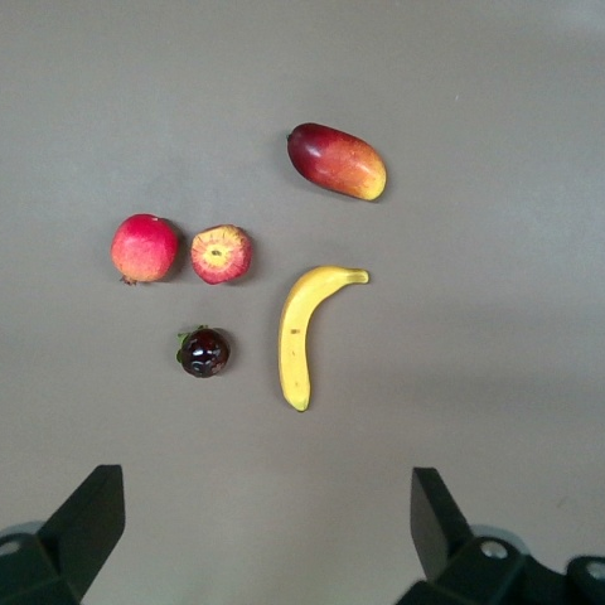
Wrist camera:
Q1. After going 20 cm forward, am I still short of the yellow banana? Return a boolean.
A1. True

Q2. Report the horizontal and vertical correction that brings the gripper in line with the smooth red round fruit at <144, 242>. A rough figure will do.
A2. 16 cm to the left; 10 cm up.

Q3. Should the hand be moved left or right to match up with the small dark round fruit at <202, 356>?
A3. Left.

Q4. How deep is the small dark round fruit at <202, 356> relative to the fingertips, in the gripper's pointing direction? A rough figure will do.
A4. Approximately 42 cm.

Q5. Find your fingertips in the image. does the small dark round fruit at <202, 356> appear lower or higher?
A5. Higher.

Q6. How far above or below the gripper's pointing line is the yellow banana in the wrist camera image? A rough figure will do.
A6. 6 cm up.

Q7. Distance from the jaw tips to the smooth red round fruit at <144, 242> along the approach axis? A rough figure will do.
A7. Approximately 40 cm.

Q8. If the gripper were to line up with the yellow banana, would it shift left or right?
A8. Right.

